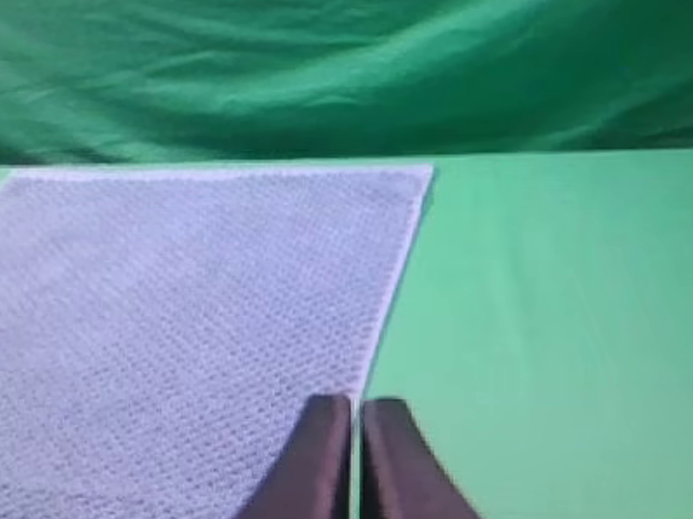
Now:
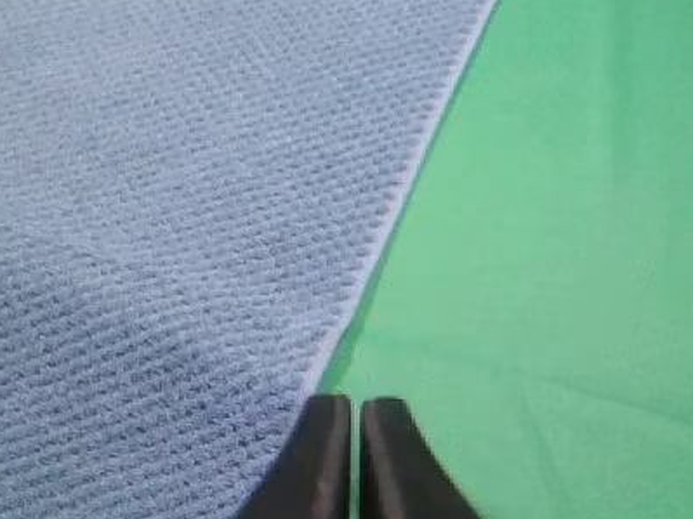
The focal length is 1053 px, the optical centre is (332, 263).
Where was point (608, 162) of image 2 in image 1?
[530, 348]
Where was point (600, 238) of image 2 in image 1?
[535, 409]
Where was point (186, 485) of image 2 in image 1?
out of view
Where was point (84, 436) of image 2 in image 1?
out of view
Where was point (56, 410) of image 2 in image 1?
out of view
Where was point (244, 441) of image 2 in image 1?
out of view
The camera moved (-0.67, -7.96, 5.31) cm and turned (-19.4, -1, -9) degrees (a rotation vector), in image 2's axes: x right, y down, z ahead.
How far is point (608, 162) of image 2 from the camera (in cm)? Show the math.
Match in image 1: (530, 348)
Lens distortion: small
With the camera's turn undone = (530, 348) rotated by (19.4, 1, 9) degrees = (567, 19)
Disparity in y = 19 − 162 = -143 px
Pixels from centre = 19 − 263 = -244 px
Depth = (focal length × move down − pixels from centre × move ahead) ÷ disparity = (1053 × (-7.96) − (-244) × 5.31) ÷ (-143) = (-8381.88 − (-1295.64)) ÷ (-143) = -7086.24 ÷ (-143) = 49.6 cm
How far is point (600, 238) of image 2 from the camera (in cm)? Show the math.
Match in image 1: (535, 409)
Lens distortion: small
With the camera's turn undone = (535, 409) rotated by (19.4, 1, 9) degrees = (558, 82)
Disparity in y = 82 − 238 = -156 px
Pixels from centre = 82 − 263 = -181 px
Depth = (focal length × move down − pixels from centre × move ahead) ÷ disparity = (1053 × (-7.96) − (-181) × 5.31) ÷ (-156) = (-8381.88 − (-961.11)) ÷ (-156) = -7420.77 ÷ (-156) = 47.6 cm
